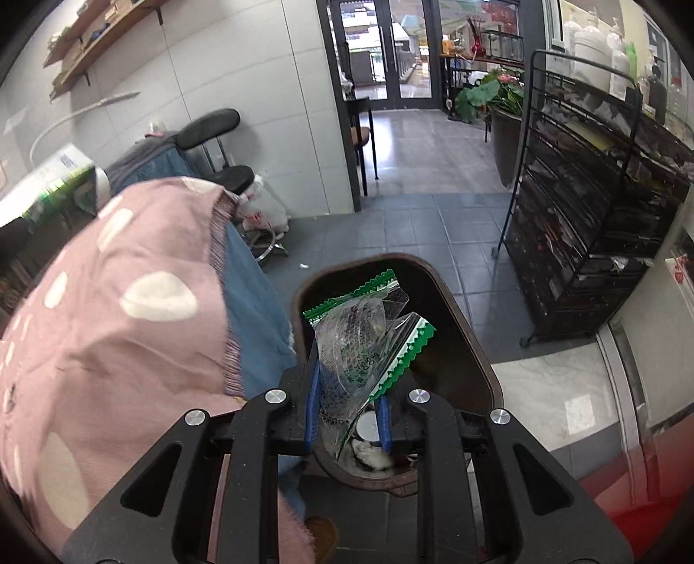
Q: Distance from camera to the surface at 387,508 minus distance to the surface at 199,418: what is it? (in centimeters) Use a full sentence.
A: Along the optical axis, the surface at 387,508 is offset behind the surface at 199,418 by 45.6 cm.
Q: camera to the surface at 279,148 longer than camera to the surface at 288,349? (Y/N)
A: Y
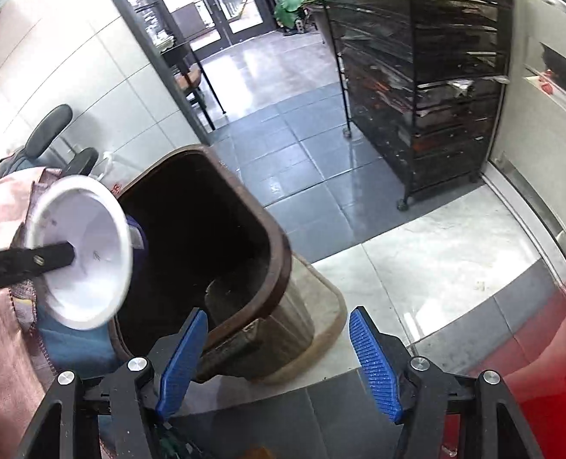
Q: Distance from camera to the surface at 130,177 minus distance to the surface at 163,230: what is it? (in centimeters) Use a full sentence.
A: Along the optical axis, the surface at 130,177 is offset behind the surface at 163,230 by 74.2 cm.
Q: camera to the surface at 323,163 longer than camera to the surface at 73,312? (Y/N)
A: Y
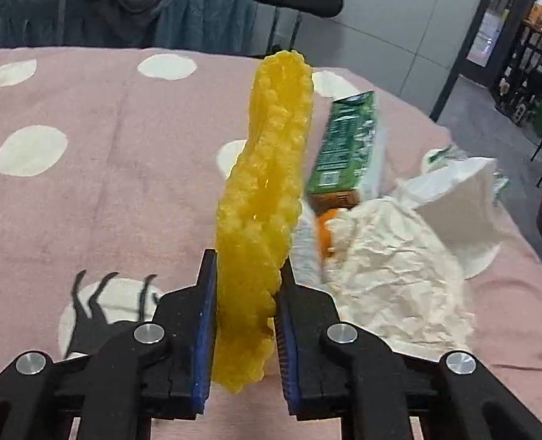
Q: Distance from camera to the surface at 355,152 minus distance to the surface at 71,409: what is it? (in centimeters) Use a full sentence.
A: Along the optical axis, the surface at 355,152 is offset behind the surface at 71,409 by 23.2 cm.
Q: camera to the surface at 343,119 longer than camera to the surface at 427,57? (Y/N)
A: N
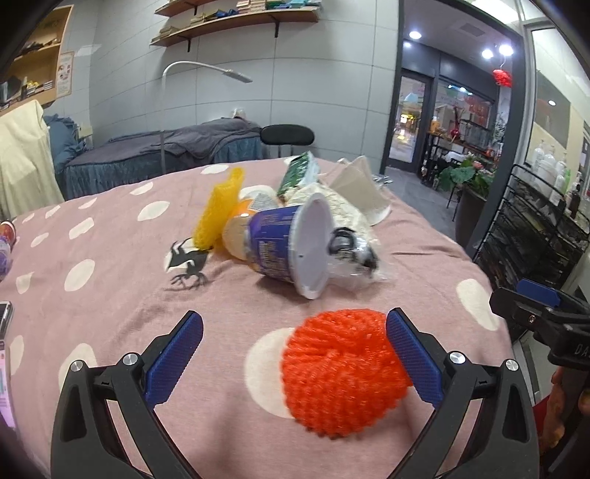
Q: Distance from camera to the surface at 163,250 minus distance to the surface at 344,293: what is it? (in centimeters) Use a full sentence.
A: Along the optical axis, the surface at 163,250 is offset behind the surface at 344,293 by 5.4 cm.
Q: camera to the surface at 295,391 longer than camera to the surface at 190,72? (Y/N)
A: N
